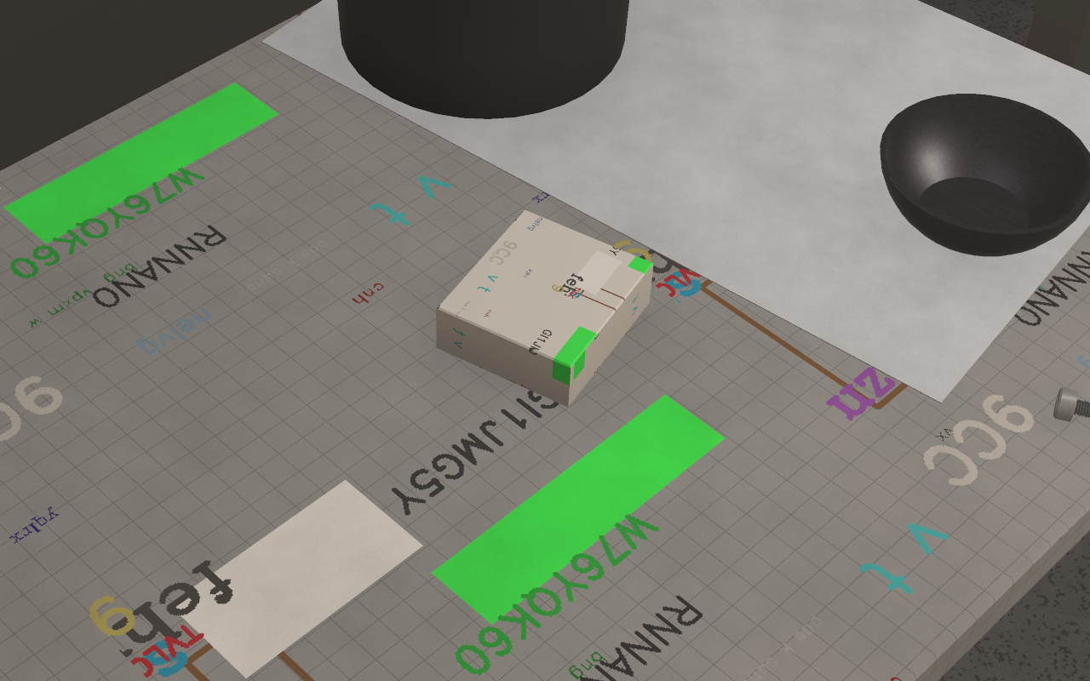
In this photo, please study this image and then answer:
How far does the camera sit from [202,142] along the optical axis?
3.274 ft

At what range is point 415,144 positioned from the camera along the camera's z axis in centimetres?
100.3

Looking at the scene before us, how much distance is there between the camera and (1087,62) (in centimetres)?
235.7

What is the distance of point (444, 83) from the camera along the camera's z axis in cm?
100.4

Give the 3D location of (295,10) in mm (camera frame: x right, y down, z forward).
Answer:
(-200, -264, 1485)

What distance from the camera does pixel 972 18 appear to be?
2.528m

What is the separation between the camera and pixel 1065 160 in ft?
3.172

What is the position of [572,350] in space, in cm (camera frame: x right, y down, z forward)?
(1.3, 0.5, 86.1)

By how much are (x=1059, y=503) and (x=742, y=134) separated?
0.284 m

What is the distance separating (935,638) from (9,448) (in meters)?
0.421

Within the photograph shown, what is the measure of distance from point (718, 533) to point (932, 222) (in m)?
0.207

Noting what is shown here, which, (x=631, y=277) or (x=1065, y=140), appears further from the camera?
(x=1065, y=140)

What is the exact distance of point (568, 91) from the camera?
3.363 ft

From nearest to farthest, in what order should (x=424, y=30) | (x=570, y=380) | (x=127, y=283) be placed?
(x=570, y=380) → (x=127, y=283) → (x=424, y=30)

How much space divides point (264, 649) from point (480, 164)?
323 millimetres

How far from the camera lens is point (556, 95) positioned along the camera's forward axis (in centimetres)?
102.2

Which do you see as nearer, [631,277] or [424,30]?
[631,277]
